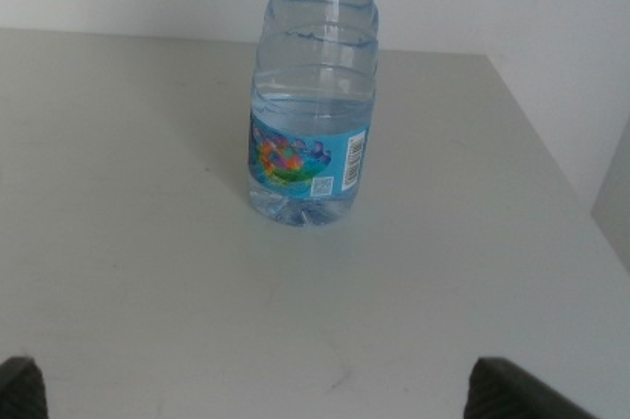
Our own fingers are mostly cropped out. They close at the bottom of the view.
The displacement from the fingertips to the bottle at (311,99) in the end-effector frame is 4cm to the right, 1cm up and 25cm forward.
